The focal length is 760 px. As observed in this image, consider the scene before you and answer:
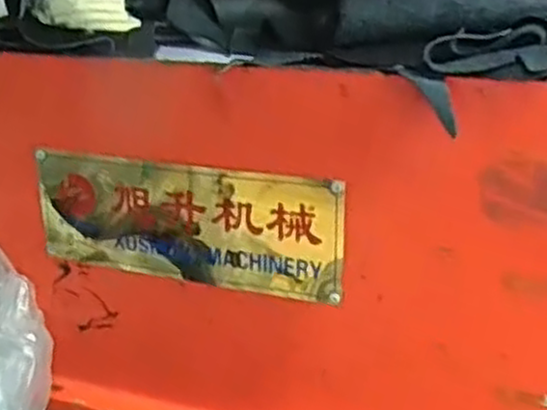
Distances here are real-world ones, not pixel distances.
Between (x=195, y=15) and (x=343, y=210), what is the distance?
253mm

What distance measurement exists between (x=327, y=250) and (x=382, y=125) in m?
0.111

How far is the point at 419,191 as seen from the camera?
1.818 ft

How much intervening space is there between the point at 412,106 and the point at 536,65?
8.3cm

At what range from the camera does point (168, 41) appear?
64.9 centimetres

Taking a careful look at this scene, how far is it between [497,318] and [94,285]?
34.9 centimetres

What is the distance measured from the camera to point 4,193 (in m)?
0.891

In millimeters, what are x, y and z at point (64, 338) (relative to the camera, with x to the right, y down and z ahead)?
(-203, 129, 727)

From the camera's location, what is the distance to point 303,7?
0.659 m

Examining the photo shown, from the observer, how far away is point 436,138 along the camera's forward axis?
1.753 feet

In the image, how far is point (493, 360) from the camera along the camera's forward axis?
1.907 ft

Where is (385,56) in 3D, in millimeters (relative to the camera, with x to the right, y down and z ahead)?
(83, -111, 574)

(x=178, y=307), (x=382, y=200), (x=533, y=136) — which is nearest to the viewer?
(x=533, y=136)

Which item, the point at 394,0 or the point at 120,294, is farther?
the point at 120,294

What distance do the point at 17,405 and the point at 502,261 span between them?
387 mm

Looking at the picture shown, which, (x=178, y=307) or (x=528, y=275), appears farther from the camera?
(x=178, y=307)

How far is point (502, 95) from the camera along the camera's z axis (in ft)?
1.655

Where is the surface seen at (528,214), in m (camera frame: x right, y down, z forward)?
(0.173, 0.006, 0.529)

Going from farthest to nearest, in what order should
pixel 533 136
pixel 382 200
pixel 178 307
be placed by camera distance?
1. pixel 178 307
2. pixel 382 200
3. pixel 533 136

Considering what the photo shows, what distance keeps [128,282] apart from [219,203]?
0.430ft

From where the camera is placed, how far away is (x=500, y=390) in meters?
0.585

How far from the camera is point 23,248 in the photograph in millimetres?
918

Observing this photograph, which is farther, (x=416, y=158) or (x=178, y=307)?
(x=178, y=307)
